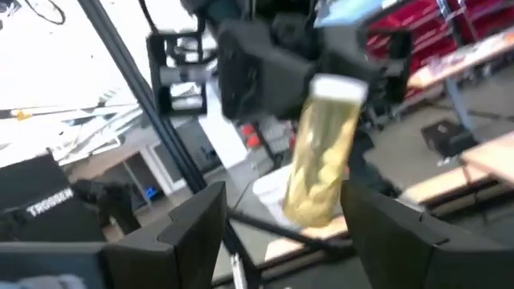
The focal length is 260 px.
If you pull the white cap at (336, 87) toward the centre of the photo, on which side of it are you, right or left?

left

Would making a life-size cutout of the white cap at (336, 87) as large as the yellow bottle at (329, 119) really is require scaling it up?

yes

